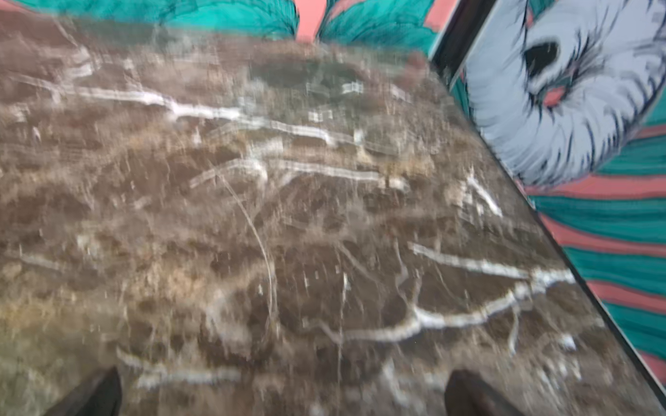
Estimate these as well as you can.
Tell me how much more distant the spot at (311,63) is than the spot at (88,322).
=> 201mm.
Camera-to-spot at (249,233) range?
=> 200mm.
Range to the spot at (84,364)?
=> 134mm.
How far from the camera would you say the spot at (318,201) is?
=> 231mm.
